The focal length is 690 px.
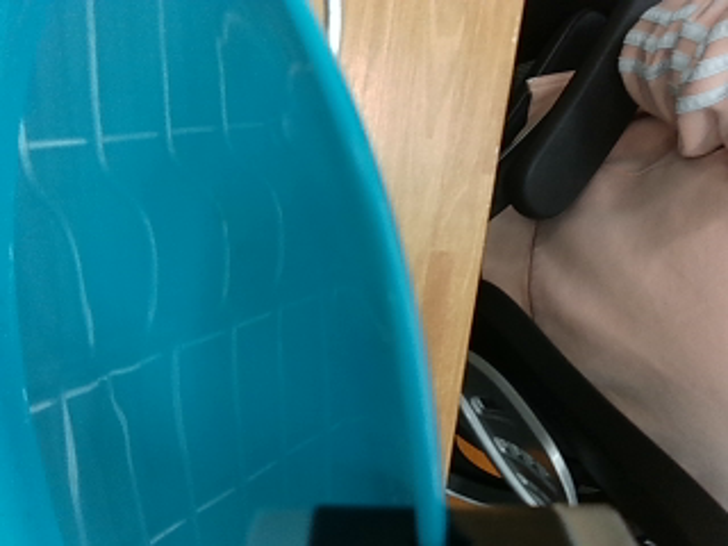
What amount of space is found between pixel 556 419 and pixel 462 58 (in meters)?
0.290

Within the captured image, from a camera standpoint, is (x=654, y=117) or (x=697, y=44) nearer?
(x=697, y=44)

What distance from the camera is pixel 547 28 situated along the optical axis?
80.3cm

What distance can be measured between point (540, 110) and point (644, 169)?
158 millimetres

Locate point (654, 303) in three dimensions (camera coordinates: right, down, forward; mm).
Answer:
(201, 23, 506)

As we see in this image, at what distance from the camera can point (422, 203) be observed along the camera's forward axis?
0.361 meters

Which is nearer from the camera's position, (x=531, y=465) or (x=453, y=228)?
(x=453, y=228)

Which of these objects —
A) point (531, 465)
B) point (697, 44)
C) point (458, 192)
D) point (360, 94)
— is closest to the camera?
point (360, 94)

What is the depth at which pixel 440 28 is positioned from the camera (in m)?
0.347

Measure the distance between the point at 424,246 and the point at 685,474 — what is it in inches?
8.80

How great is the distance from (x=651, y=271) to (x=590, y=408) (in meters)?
0.110

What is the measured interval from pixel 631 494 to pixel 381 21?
1.106ft

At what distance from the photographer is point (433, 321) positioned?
38.1cm

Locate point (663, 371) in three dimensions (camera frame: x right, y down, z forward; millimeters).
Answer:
(207, 72, 504)

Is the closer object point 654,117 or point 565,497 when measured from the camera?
point 565,497

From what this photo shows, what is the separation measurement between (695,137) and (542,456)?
10.25 inches

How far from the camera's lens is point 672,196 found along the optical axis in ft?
1.715

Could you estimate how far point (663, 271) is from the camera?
504mm

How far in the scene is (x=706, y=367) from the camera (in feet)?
1.579

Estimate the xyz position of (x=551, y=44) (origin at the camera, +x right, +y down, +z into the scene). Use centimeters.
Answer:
(19.0, -24.7, 75.8)

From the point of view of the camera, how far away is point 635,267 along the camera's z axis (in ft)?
1.712

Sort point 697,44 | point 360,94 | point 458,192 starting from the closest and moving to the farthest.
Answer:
point 360,94 → point 458,192 → point 697,44

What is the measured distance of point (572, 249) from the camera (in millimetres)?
576
